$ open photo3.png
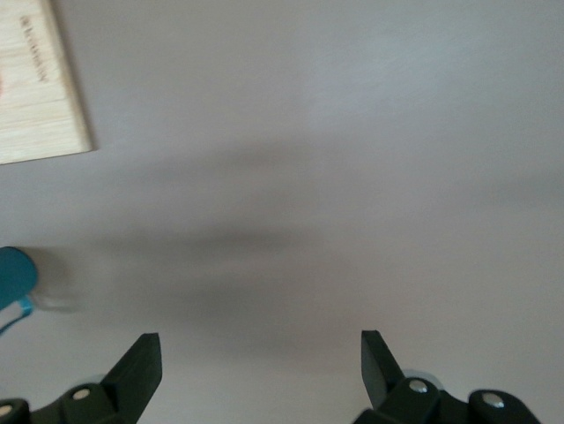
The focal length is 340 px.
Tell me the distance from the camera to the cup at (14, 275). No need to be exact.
Close to 0.44 m.
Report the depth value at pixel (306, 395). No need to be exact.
It's roughly 0.50 m from the lens.
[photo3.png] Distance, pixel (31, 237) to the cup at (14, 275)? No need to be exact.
0.05 m
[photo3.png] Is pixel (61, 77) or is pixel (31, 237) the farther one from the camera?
It's pixel (31, 237).
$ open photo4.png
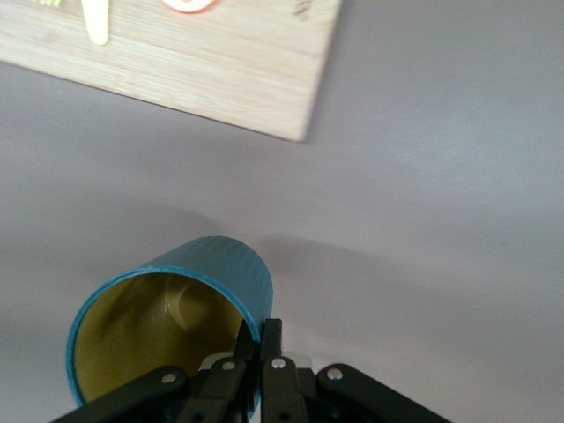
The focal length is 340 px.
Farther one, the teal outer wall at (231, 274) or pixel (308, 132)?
Pixel (308, 132), I'd say.
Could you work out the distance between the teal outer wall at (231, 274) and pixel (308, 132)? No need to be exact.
Estimated: 0.16 m.
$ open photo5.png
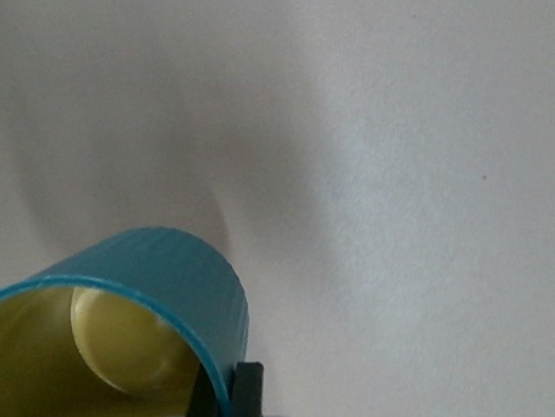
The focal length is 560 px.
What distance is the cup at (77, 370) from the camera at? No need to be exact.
About 0.20 m from the camera.
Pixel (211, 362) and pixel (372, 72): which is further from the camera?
Probably pixel (372, 72).
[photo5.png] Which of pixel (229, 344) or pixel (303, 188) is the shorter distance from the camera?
Pixel (229, 344) is closer.
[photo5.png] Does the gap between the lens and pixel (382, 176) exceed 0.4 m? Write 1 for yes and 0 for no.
0
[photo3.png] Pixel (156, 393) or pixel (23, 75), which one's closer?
The closer one is pixel (23, 75).
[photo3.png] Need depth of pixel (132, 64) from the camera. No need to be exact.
Roughly 0.39 m from the viewpoint.
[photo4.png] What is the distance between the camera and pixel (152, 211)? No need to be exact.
Depth: 0.29 m.
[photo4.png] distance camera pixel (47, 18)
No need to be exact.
Close to 0.25 m.
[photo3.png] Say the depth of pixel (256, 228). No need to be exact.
Approximately 0.44 m.
